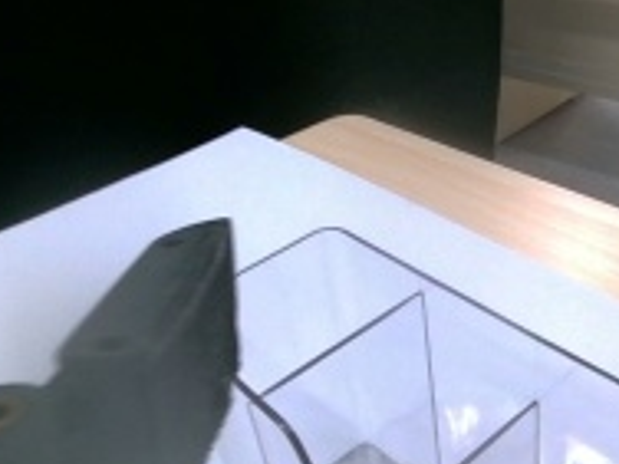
the box at (429,436) compared to the point at (334,103), nearer:
the box at (429,436)
z offset the point at (294,37) from the point at (248,278):
788 mm
camera depth of the point at (574,406):
167 mm
the point at (70,70) camera range:
844 mm
spatial distance the box at (429,436) to the point at (554,228):
223 mm
the point at (554,228) depth from viewpoint:
413 mm
camera range to the point at (528,51):
1533 mm
